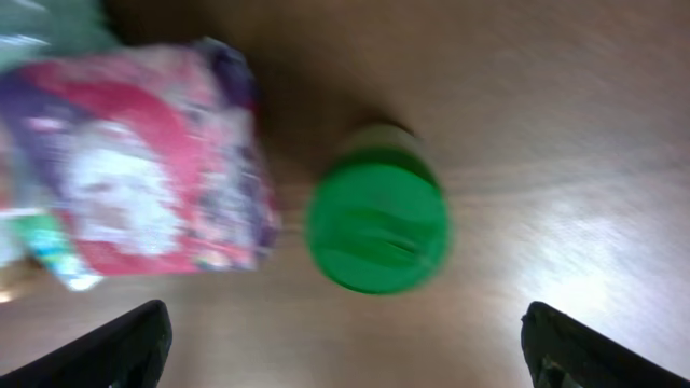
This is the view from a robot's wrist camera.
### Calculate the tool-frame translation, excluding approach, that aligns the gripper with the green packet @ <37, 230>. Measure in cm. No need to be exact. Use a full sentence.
The in-plane displacement from the gripper axis to the green packet @ <37, 230> amounts to 22 centimetres left and 5 centimetres down.

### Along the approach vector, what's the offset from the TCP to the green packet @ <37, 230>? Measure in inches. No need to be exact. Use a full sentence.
The forward distance from the fingertips along the gripper's axis to the green packet @ <37, 230> is 5 inches.

